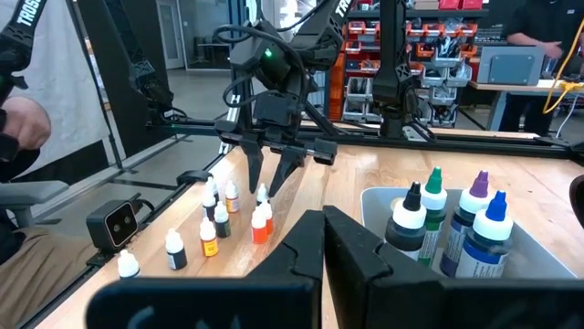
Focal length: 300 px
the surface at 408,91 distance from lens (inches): 24.6
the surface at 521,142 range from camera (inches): 25.9
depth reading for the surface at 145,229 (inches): 15.6
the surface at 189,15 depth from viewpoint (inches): 175.4
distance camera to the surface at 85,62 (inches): 83.9
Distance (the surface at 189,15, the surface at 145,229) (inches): 192.9
